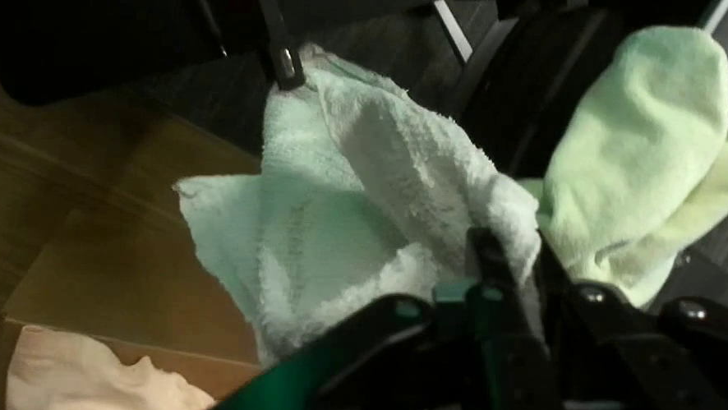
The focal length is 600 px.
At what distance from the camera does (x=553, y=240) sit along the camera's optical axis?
1.379ft

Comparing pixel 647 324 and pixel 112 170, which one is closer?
pixel 647 324

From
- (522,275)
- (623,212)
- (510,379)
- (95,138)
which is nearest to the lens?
(510,379)

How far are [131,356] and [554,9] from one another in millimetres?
426

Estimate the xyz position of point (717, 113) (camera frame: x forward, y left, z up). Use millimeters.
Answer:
(426, -259, 67)

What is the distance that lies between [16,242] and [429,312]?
710 millimetres

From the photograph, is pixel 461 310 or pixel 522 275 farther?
pixel 522 275

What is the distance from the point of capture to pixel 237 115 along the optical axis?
142.5 centimetres

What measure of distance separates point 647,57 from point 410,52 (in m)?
1.06

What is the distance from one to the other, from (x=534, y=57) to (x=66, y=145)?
0.65 m

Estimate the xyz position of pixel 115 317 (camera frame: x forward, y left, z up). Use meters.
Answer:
(0.508, 0.202, -0.092)

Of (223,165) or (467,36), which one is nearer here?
(223,165)

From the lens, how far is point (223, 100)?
1.41 metres

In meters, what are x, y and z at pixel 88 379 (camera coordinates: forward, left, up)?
(0.464, 0.204, -0.129)

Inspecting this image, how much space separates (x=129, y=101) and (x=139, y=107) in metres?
0.01

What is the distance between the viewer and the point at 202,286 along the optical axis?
0.63 metres

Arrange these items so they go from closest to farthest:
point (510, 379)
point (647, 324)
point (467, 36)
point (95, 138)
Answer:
point (510, 379) → point (647, 324) → point (95, 138) → point (467, 36)

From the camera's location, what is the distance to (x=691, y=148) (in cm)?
42.8

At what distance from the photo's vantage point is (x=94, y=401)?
461 mm

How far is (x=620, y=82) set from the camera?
0.44 meters

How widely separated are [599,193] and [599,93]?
0.09 m

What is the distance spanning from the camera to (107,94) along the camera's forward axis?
679 millimetres

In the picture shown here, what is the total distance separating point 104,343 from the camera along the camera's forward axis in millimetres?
480
